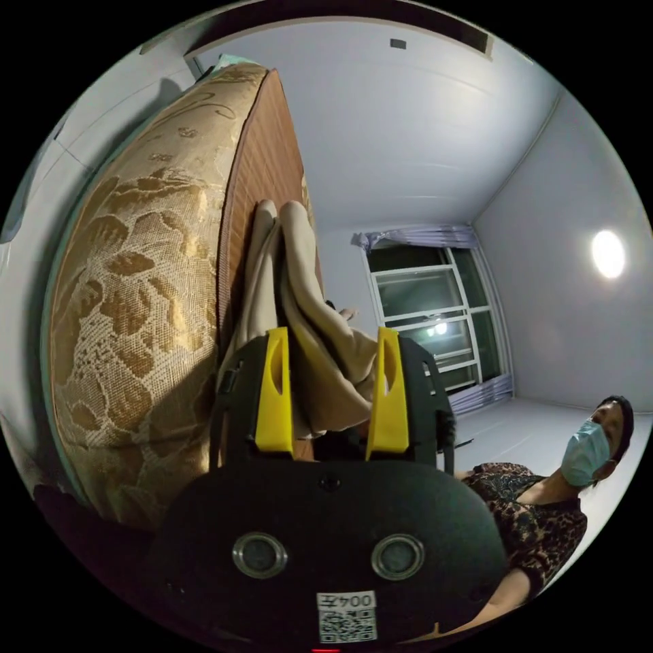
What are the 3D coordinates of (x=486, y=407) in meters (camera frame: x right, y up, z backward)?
(2.794, -1.370, -2.594)

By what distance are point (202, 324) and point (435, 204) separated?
3.765 metres

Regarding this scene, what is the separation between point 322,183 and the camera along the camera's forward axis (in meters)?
2.127

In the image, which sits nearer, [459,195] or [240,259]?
[240,259]

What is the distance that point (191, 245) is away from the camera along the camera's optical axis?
147 mm

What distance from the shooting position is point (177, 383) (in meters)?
0.119

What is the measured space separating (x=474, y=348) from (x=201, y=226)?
3828 millimetres

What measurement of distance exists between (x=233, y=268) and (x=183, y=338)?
11.7 centimetres

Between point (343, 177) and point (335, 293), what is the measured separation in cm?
176.0

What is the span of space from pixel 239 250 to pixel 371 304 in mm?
2946

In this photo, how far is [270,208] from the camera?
0.300 m

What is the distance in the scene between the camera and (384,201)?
8.437 ft

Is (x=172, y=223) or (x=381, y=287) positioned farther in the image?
(x=381, y=287)

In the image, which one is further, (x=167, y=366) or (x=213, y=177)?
(x=213, y=177)

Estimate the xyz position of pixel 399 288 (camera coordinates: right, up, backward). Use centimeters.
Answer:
(121.7, 74.7, -319.4)

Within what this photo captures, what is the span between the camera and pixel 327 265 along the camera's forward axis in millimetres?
3152

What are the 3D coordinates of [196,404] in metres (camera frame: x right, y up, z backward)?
(-0.112, -0.061, -0.131)

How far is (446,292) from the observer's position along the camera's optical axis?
308.0cm

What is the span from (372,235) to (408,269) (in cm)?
89.4

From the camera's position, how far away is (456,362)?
2922mm

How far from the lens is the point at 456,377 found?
9.511 feet

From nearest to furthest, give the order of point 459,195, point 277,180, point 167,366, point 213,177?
point 167,366 < point 213,177 < point 277,180 < point 459,195

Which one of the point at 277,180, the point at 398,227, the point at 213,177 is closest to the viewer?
the point at 213,177
